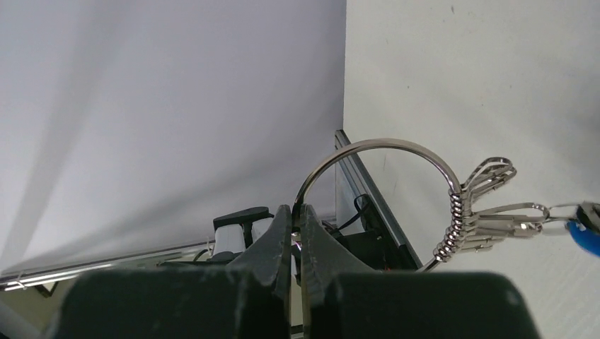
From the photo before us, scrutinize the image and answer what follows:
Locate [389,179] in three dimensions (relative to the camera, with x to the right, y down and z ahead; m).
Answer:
(0.125, 0.010, 0.430)

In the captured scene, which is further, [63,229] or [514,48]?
[63,229]

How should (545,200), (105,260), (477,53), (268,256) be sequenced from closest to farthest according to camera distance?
1. (268,256)
2. (545,200)
3. (477,53)
4. (105,260)

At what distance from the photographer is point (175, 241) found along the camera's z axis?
826 millimetres

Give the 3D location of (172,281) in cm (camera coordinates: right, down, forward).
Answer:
(-1.3, 1.2, 3.2)

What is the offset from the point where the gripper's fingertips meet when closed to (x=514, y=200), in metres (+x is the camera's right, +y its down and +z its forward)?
(0.151, 0.002, 0.062)

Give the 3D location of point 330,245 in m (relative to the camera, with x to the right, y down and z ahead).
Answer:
(0.009, 0.022, 0.091)

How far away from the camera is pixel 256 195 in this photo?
0.78 m

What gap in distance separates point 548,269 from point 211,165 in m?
0.63

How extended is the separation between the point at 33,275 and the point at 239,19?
834mm

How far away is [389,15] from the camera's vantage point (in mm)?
352

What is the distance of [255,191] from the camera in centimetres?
77.3

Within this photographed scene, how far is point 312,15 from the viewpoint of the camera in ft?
1.80

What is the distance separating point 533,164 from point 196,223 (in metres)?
0.75

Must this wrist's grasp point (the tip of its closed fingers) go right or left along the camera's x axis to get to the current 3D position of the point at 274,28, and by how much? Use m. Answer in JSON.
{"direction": "left", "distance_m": 0.045}

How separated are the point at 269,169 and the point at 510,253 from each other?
0.57 meters

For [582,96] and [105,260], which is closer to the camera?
[582,96]

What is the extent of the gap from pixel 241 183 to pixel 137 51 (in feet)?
1.16

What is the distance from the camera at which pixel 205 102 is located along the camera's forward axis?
60.8 cm

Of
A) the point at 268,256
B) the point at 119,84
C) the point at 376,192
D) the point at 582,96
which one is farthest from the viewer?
the point at 119,84

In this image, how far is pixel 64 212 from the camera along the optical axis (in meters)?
0.70

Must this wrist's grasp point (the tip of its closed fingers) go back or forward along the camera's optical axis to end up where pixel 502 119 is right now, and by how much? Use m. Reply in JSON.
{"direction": "forward", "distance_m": 0.062}

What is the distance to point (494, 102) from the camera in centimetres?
21.5

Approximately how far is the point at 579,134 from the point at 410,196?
0.22 metres

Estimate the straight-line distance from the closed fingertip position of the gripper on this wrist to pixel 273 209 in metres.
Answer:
0.68

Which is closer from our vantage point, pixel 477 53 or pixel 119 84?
pixel 477 53

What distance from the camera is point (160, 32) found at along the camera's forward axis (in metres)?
0.52
